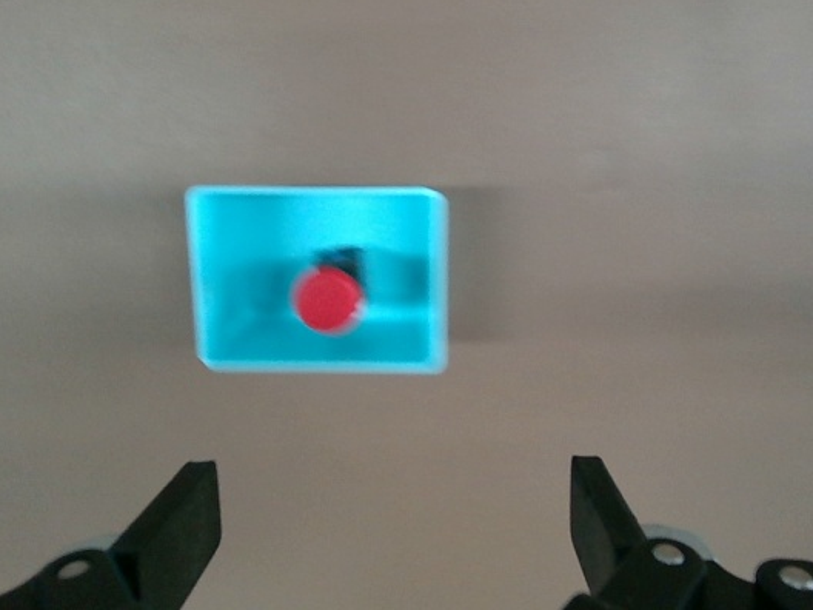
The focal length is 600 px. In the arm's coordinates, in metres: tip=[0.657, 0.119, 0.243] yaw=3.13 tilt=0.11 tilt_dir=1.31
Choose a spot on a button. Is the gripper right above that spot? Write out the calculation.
Button: at (327, 301)
Spot straight below the gripper: (430, 265)
Gap right in the picture ≈ -0.056 m
Gap up in the picture ≈ -0.002 m
Picture right, in the arm's axes = (cos(yaw), sin(yaw)) = (cos(3.13), sin(3.13)) = (-1.000, 0.012)
Picture up, in the arm's axes = (-sin(yaw), cos(yaw)) = (-0.012, -1.000)
Move = gap right * picture right + gap up * picture up = -0.056 * (-1.000, 0.012) + (-0.002) * (-0.012, -1.000) = (0.056, 0.001) m
Target = tip + move = (0.657, 0.119) + (0.056, 0.001) = (0.713, 0.120) m
Length of the move = sqrt(0.056^2 + 0.001^2) = 0.056 m
Lined up (within 0.02 m)? 0.056 >= 0.02, so no
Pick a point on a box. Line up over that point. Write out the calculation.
Box: at (224, 284)
Spot straight below the gripper: (430, 265)
Gap right in the picture ≈ -0.128 m
Gap up in the picture ≈ 0.000 m
Picture right, in the arm's axes = (cos(yaw), sin(yaw)) = (cos(3.13), sin(3.13)) = (-1.000, 0.012)
Picture up, in the arm's axes = (-sin(yaw), cos(yaw)) = (-0.012, -1.000)
Move = gap right * picture right + gap up * picture up = -0.128 * (-1.000, 0.012) + 0.000 * (-0.012, -1.000) = (0.128, -0.002) m
Target = tip + move = (0.657, 0.119) + (0.128, -0.002) = (0.785, 0.117) m
Length of the move = sqrt(0.128^2 + (-0.002)^2) = 0.128 m
Already lined up (within 0.02 m)? 0.128 >= 0.02, so no
